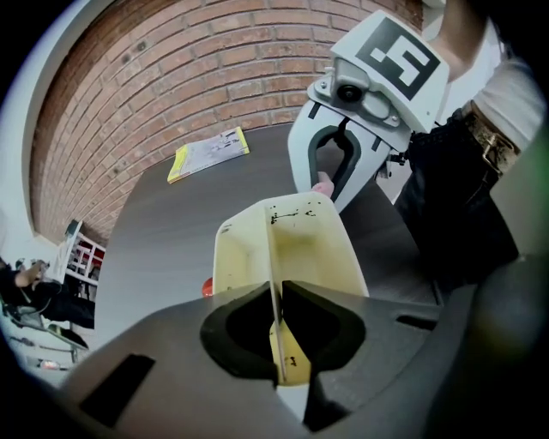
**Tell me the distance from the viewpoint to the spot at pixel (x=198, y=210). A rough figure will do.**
Approx. 25 centimeters

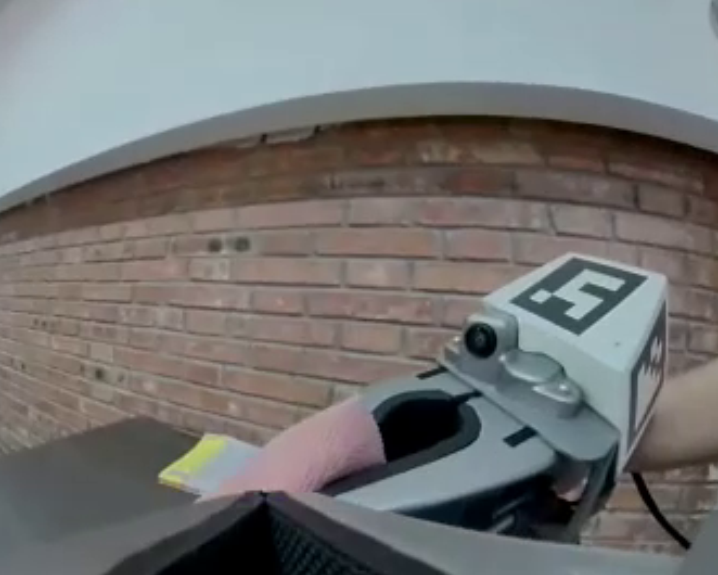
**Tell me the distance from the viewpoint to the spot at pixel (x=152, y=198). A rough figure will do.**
Approx. 73 centimeters

